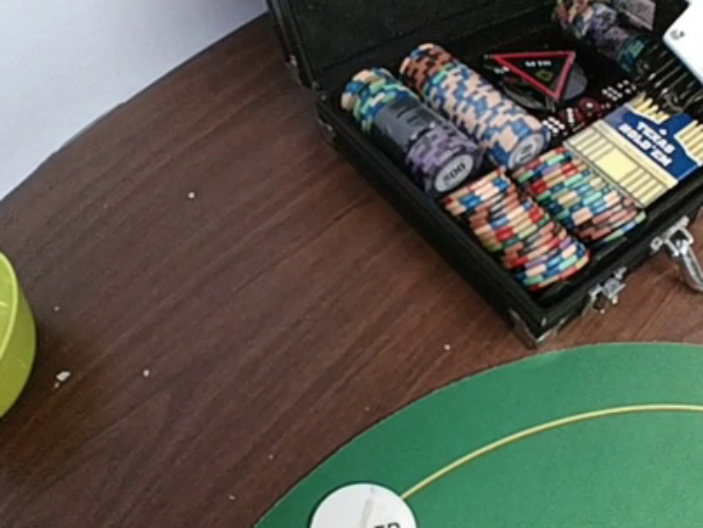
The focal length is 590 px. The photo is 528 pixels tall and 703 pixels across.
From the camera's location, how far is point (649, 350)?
274 millimetres

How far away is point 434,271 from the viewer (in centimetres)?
31.8

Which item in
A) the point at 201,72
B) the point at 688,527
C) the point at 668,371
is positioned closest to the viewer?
the point at 688,527

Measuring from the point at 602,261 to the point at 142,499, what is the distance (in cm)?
25.6

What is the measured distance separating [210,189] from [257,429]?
0.165 meters

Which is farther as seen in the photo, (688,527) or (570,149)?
(570,149)

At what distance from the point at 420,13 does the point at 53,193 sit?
0.288 meters

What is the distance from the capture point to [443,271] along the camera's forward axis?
1.042ft

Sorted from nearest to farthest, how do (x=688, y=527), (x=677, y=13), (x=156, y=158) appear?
(x=688, y=527) → (x=677, y=13) → (x=156, y=158)

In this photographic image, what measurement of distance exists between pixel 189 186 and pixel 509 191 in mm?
205

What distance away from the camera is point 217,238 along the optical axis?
1.144ft

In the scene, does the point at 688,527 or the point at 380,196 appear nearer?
the point at 688,527

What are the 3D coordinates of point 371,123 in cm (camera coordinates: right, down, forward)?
(1.1, -8.3, 34.2)

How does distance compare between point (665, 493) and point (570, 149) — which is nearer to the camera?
point (665, 493)

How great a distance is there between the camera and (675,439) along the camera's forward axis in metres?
0.245

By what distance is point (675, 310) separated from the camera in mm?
288

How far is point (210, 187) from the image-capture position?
0.374 metres

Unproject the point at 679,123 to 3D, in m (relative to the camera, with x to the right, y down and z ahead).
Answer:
(0.207, -0.095, 0.330)

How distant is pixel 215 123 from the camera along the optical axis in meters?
0.411

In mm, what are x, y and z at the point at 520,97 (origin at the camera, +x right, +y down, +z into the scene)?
(109, -112, 369)

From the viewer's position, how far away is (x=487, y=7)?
0.396 metres

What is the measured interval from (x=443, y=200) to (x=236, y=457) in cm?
16.9
